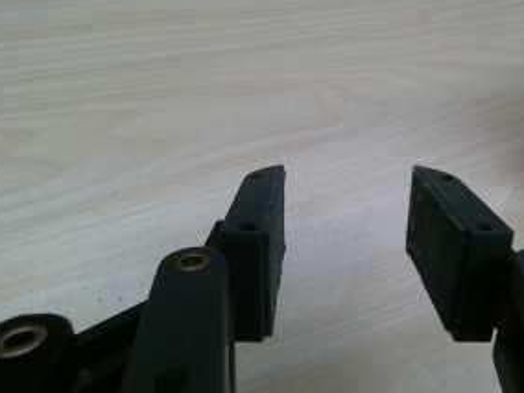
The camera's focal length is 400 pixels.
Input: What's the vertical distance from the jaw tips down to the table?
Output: 4.2cm
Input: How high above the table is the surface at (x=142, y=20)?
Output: 0.0cm
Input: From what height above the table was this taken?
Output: 13.6cm
